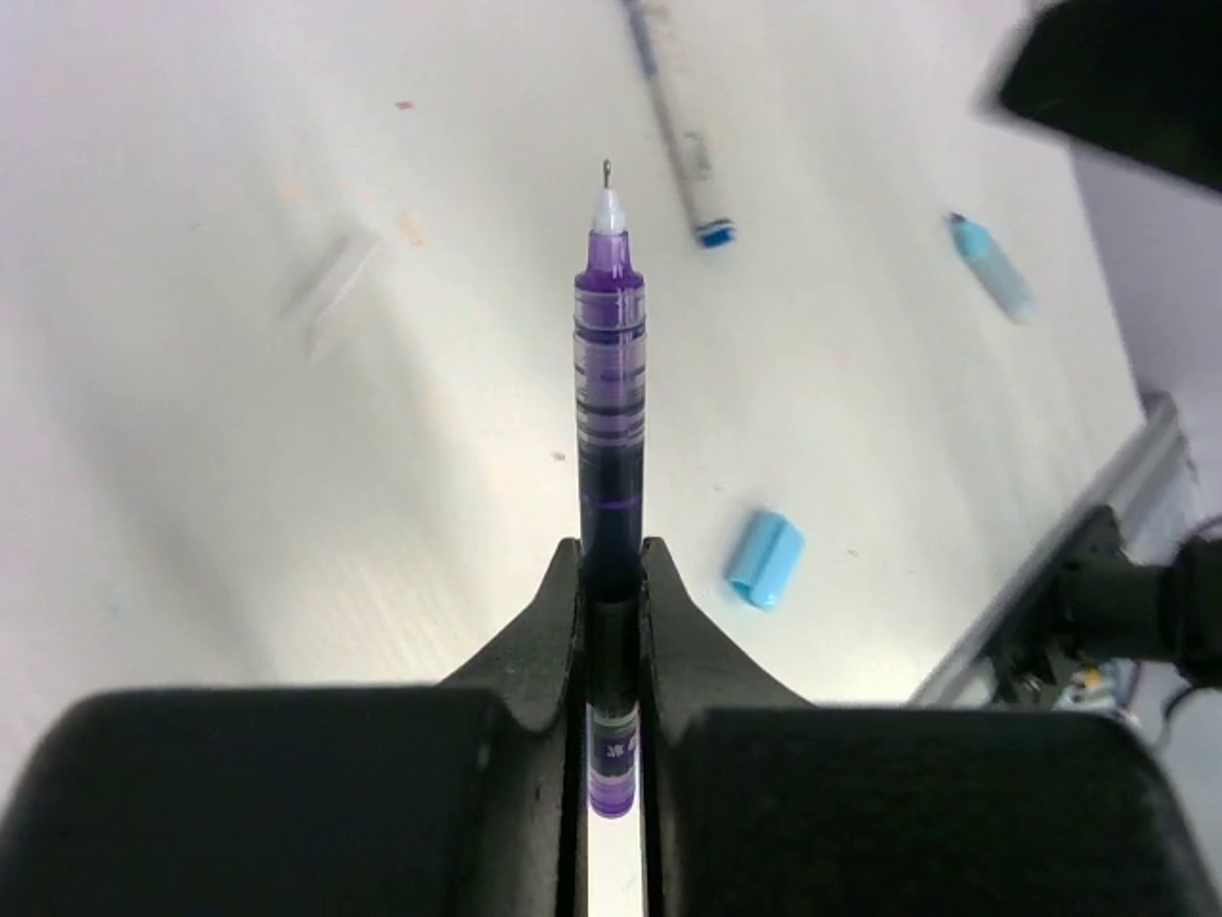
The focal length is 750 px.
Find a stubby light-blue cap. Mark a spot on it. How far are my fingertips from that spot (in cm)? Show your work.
Where the fingertips would meet: pixel (613, 555), depth ≈ 14.9 cm
Stubby light-blue cap: pixel (766, 558), depth ≈ 32.6 cm
Ahead = object depth − fingertip depth = 32.6 − 14.9 = 17.7 cm
Right of the fingertips ≈ 6.5 cm
Down from the fingertips ≈ 2.4 cm
Distance = √(ahead² + right² + down²) = √(17.7² + 6.5² + 2.4²) = 19.0 cm
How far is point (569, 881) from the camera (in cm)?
7.0
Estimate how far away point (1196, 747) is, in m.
0.621
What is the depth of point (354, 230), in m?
0.248
